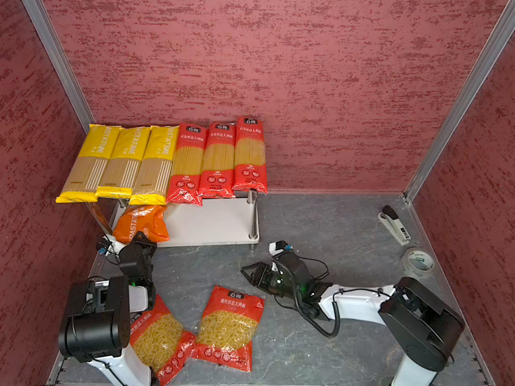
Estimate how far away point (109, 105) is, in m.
0.975
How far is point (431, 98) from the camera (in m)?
0.953
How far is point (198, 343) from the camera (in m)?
0.832
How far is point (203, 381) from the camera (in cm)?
79.7
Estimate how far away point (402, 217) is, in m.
1.176
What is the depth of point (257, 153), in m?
0.817
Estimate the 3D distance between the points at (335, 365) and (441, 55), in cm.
91.5
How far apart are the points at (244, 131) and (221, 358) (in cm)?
62.5
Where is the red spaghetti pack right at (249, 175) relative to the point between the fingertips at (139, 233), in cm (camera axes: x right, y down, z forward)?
34.4, -15.4, -18.8
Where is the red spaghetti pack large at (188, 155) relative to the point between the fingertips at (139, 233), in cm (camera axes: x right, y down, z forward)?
18.3, -21.2, -14.4
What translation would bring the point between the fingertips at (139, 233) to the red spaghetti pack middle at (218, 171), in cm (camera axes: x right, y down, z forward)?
26.6, -16.5, -18.6
